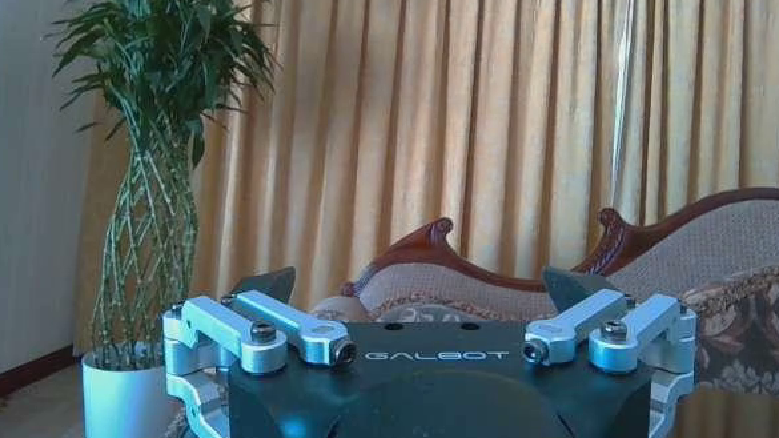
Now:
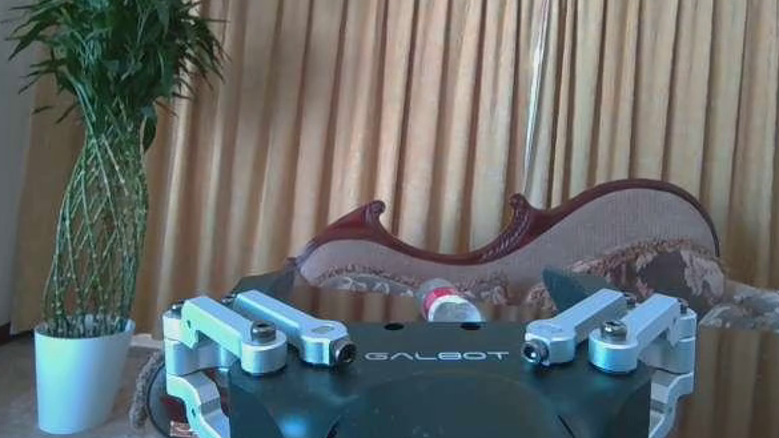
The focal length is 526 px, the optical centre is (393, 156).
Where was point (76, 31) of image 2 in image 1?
[118, 42]
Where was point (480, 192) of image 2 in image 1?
[560, 205]
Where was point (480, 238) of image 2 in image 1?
[562, 260]
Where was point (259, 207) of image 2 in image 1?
[316, 224]
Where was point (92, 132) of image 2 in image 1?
[137, 149]
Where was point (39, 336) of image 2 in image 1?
[86, 366]
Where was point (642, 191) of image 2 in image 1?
[766, 202]
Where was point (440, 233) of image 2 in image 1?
[515, 254]
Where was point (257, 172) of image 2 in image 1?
[314, 187]
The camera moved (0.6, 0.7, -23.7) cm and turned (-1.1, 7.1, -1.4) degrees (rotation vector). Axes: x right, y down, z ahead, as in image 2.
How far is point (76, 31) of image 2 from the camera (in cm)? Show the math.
In image 1: (118, 42)
Lens distortion: small
Corrected for the turn = (118, 42) rotated by (1.1, -7.1, 1.4) degrees = (31, 14)
Parallax in x = 31 - 76 = -45 px
Pixels from centre = 31 - 393 = -362 px
Depth = (focal length · move right - pixels from centre · move ahead) / parallax = (526 · 0.6 - (-362) · (-23.7)) / (-45) = (315.6 - 8579.4) / (-45) = -8263.8 / (-45) = 183.6 cm
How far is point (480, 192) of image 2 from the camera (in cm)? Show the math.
In image 1: (560, 205)
Lens distortion: small
Corrected for the turn = (560, 205) rotated by (1.1, -7.1, 1.4) degrees = (489, 197)
Parallax in x = 489 - 480 = 9 px, too small to triangulate
Depth by eye ≈ 262.1 cm
